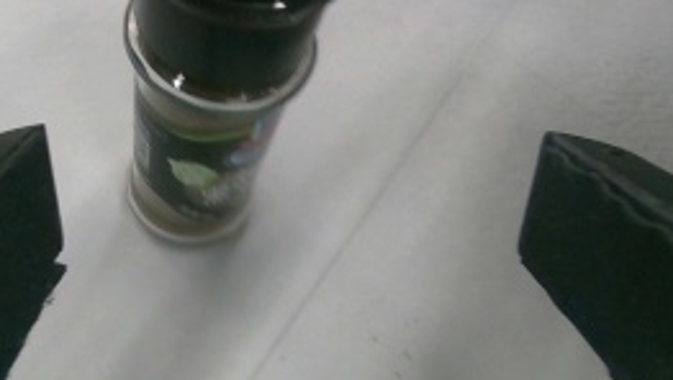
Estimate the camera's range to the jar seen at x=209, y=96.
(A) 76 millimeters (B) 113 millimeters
B
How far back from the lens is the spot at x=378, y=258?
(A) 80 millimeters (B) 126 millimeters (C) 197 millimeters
C
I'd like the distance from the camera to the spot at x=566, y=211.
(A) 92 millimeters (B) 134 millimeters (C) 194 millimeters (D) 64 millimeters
A
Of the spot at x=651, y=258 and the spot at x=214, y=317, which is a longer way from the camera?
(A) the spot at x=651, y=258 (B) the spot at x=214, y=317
B
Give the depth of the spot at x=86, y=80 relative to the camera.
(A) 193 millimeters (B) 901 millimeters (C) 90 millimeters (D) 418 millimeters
A
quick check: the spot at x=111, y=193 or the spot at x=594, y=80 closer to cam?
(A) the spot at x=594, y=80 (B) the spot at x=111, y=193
B
